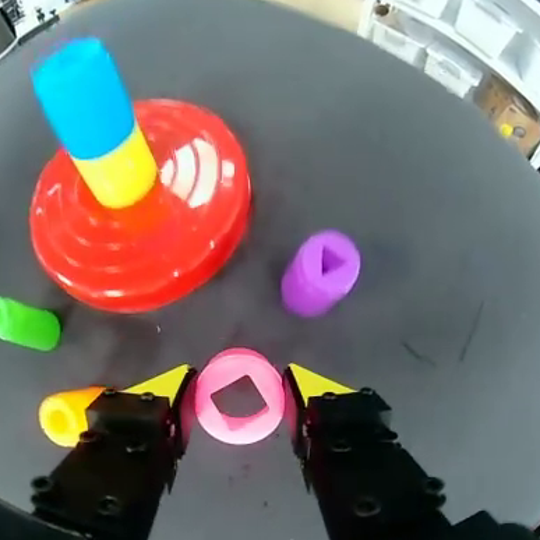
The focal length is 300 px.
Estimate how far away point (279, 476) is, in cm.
14.7
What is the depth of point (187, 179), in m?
0.183
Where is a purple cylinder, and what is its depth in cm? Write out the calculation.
Position in the image: (321, 272)
Opposite edges: (297, 253), (343, 298)
Apparent size = sqrt((343 - 297)^2 + (298 - 253)^2) = 64 px
True size: about 3.1 cm
Depth = focal length * true size / apparent size = 300 * 3.1 / 64 = 14.5 cm
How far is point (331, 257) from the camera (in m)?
0.139
